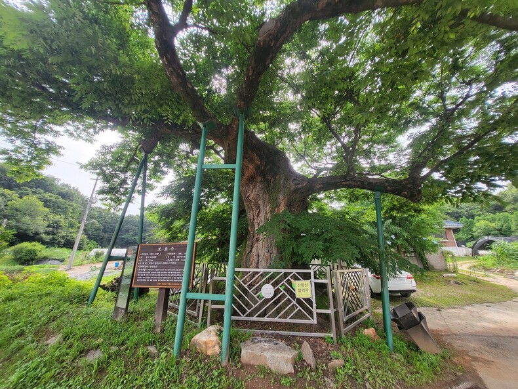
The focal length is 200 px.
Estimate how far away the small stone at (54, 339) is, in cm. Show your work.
Edges: (45, 343), (62, 335)
Physical span ≈ 29.7 cm
Span in the image = √((62 - 45)² + (343 - 335)²) = 19 px
Depth = focal length · physical span / span in the image = 200 · 29.7 / 19 = 312.6 cm
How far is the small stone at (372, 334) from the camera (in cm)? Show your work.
Edges: (364, 329), (379, 338)
Physical span ≈ 35.8 cm
Span in the image = √((379 - 364)² + (338 - 329)²) = 17 px
Depth = focal length · physical span / span in the image = 200 · 35.8 / 17 = 421.2 cm
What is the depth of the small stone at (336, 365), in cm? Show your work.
Edges: (327, 365), (344, 362)
Physical span ≈ 24.6 cm
Span in the image = √((344 - 327)² + (365 - 362)²) = 17 px
Depth = focal length · physical span / span in the image = 200 · 24.6 / 17 = 289.4 cm
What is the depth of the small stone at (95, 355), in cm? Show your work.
Edges: (85, 359), (101, 351)
Physical span ≈ 25.8 cm
Span in the image = √((101 - 85)² + (359 - 351)²) = 18 px
Depth = focal length · physical span / span in the image = 200 · 25.8 / 18 = 286.7 cm
